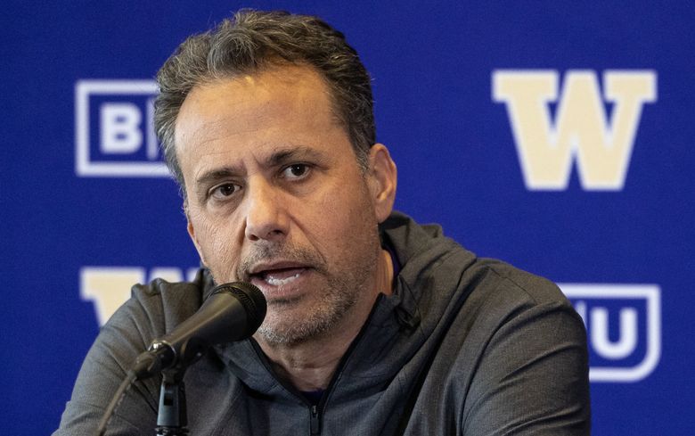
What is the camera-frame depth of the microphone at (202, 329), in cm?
292.9
